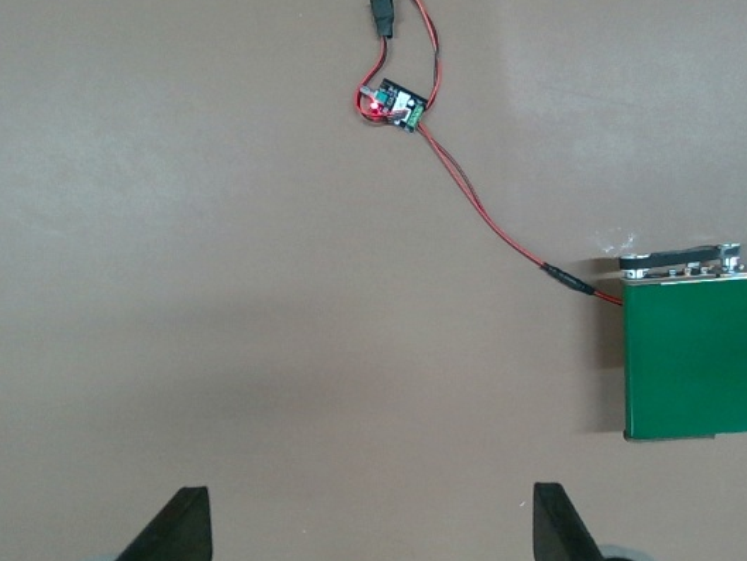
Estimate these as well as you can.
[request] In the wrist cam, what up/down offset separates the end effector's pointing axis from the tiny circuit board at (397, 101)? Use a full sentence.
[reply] In the gripper frame, the vertical correction needed to align with the tiny circuit board is 0.215 meters up.
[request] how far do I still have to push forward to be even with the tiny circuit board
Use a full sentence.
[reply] Measured along the approach axis, the fingertips are short of the tiny circuit board by 0.393 meters.
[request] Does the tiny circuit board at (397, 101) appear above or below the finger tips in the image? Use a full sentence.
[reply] In the image, the tiny circuit board at (397, 101) is above the finger tips.
